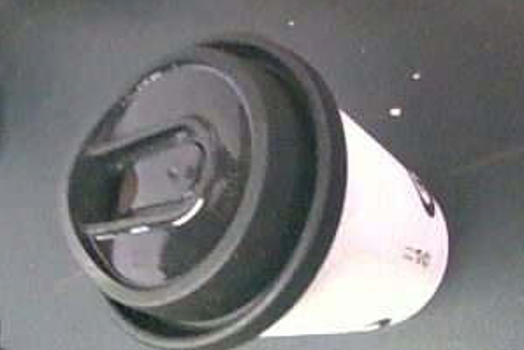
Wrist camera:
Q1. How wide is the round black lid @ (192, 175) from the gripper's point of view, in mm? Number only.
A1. 70

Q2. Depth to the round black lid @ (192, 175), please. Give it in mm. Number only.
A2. 180

